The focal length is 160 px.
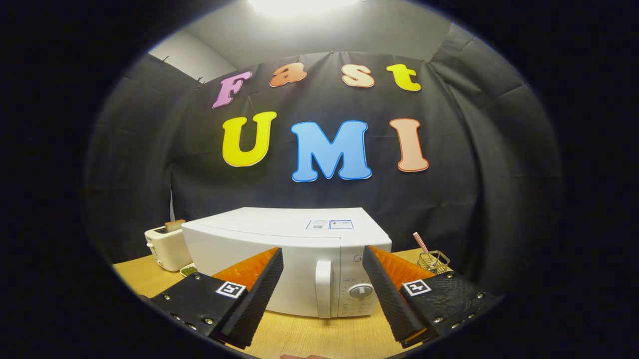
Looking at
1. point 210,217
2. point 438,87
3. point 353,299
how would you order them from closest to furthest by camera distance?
point 353,299 < point 210,217 < point 438,87

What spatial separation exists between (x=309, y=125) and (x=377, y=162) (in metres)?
0.344

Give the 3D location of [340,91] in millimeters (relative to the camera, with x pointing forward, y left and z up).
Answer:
(669, -77, 524)

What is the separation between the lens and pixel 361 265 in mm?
196

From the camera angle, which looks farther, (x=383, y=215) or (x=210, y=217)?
(x=383, y=215)

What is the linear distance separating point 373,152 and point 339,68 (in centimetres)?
60.8

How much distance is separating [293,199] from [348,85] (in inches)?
27.34

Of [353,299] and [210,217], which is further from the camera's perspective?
[210,217]

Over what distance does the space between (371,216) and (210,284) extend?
0.621 m

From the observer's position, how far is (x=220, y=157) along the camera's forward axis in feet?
2.370

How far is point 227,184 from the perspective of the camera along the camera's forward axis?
2.339 ft

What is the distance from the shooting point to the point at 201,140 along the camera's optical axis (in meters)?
0.735

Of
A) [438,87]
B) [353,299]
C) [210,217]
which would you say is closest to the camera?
[353,299]

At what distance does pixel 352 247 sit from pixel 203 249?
0.917 ft

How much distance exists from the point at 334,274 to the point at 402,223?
19.69 inches

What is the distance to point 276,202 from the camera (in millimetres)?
681

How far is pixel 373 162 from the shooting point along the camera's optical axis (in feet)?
2.075

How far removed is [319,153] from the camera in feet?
2.166

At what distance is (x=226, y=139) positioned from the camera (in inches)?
28.46

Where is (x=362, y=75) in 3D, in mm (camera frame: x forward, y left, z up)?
(663, -202, 676)

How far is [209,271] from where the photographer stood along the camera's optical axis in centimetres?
23.1

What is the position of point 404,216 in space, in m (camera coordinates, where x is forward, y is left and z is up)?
(0.599, -0.326, -0.141)
